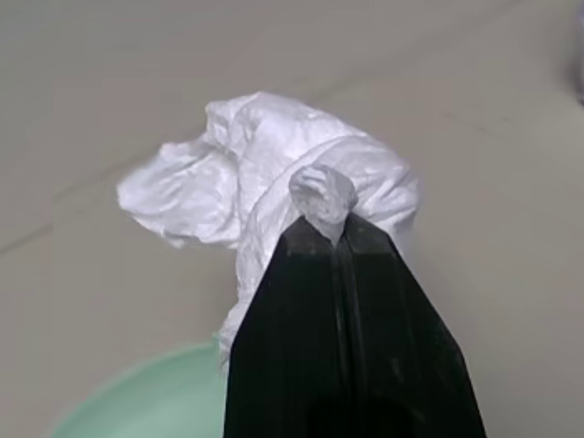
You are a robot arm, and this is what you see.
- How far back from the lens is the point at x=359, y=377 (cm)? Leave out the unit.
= 8.3
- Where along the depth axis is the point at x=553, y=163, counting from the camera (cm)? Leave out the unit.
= 30.0
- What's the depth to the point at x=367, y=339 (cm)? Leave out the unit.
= 8.7
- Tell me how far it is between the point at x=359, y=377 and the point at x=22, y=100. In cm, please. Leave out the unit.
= 47.5
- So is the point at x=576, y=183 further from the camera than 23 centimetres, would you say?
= yes
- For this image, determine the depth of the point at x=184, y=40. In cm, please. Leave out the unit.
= 46.6
